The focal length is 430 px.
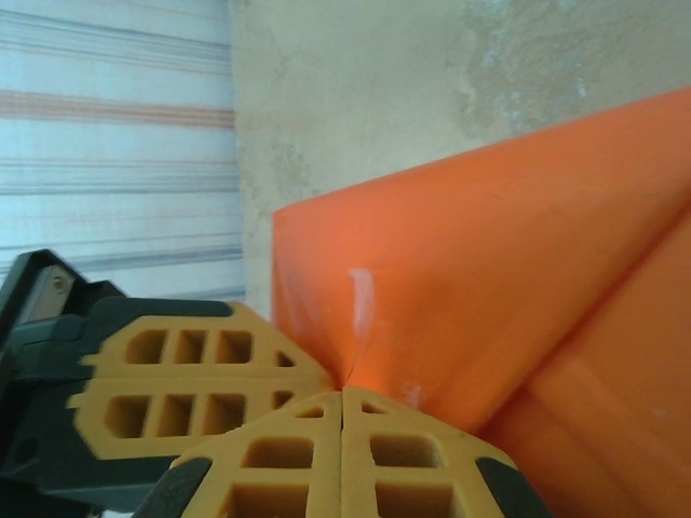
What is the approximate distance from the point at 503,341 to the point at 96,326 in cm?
10.7

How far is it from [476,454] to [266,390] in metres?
0.063

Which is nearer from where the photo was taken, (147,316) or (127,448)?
(127,448)

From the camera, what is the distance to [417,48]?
300 mm

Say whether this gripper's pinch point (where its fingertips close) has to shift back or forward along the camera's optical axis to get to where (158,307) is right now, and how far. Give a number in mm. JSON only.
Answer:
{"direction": "forward", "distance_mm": 30}

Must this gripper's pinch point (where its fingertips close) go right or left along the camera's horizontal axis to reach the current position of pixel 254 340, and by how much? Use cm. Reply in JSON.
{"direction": "left", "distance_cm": 2.6}

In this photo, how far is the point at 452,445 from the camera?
0.221 feet

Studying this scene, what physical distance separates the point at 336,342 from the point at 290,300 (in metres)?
0.030

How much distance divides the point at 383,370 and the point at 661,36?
18.5 cm

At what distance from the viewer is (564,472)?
0.064 meters

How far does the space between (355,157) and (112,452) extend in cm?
32.1

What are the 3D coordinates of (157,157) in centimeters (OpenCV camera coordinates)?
(-29.0, -15.5, 66.1)

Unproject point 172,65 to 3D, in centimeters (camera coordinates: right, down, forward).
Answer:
(-26.7, -29.9, 65.9)

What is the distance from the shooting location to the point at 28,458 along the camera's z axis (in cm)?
10.0

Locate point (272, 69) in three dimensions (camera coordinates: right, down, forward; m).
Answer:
(-0.088, -0.233, 0.527)

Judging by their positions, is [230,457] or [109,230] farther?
[109,230]

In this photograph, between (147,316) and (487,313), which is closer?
(487,313)

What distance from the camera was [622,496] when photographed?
0.189 feet

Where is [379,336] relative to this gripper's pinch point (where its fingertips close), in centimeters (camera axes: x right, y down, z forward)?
(0.8, -1.6, 0.4)

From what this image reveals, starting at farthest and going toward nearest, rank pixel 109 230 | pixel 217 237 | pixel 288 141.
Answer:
pixel 217 237
pixel 109 230
pixel 288 141

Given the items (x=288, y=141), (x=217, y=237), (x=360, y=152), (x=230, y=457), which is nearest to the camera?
(x=230, y=457)

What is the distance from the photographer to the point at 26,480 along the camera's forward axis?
0.315 ft

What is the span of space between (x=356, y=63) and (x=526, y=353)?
352 mm

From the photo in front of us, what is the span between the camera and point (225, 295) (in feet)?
2.409

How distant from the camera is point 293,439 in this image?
72mm

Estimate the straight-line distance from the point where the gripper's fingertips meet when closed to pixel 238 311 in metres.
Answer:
0.049

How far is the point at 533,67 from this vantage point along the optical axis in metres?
0.225
